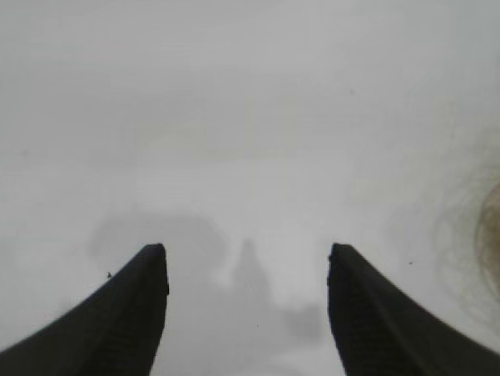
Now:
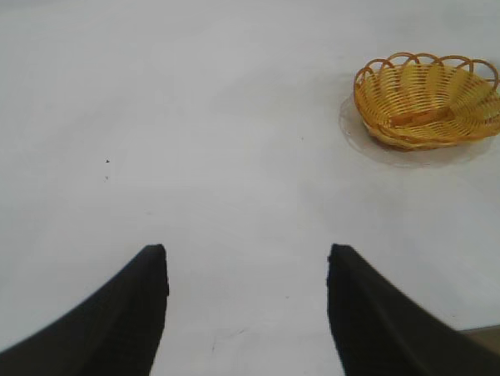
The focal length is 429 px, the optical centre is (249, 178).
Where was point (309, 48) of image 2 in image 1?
[447, 69]
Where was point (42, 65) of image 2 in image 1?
[29, 64]
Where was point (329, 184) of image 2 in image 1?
hidden
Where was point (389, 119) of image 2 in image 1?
out of view
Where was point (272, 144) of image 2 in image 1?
hidden
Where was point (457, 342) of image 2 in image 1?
on the gripper
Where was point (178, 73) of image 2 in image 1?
[232, 103]
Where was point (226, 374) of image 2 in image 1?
out of view
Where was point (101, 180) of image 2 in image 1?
hidden
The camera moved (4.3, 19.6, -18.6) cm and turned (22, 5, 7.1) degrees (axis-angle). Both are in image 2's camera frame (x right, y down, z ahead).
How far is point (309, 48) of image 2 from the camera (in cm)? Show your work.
Match in image 1: (447, 69)
Lens distortion: small
Without the rotation = (447, 69) rotated by (-22, -5, -7.1) degrees = (394, 217)
Disparity in y = 217 - 48 = 169 px
Pixels from centre = 217 - 178 = 39 px
Depth = (focal length · move down - pixels from centre · move ahead) / disparity = (429 · 19.6 - 39 · (-18.6)) / 169 = (8408.4 - (-725.4)) / 169 = 9133.8 / 169 = 54.0 cm
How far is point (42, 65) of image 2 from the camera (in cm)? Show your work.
Match in image 1: (29, 64)
Lens distortion: small
Without the rotation = (29, 64) rotated by (-22, -5, -7.1) degrees = (-20, 261)
Disparity in y = 261 - 65 = 196 px
Pixels from centre = 261 - 178 = 83 px
Depth = (focal length · move down - pixels from centre · move ahead) / disparity = (429 · 19.6 - 83 · (-18.6)) / 196 = (8408.4 - (-1543.8)) / 196 = 9952.2 / 196 = 50.8 cm
